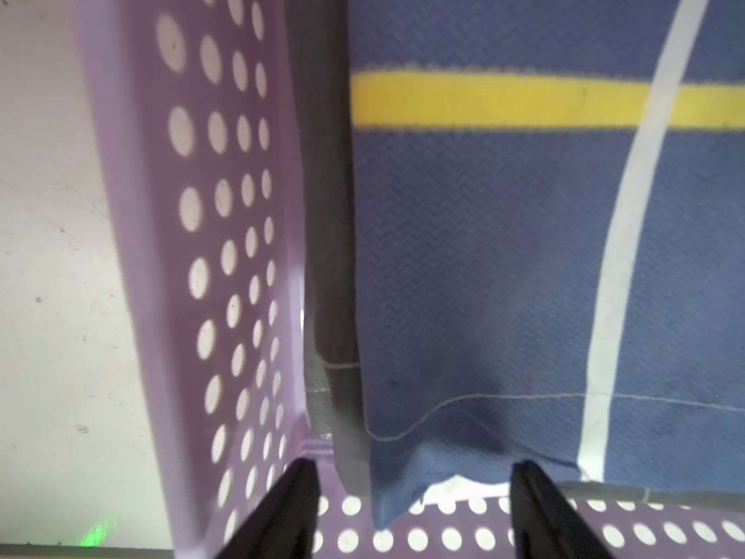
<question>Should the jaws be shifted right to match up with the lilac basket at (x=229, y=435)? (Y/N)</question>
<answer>N</answer>
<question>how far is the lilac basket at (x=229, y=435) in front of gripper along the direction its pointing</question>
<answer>~10 mm</answer>
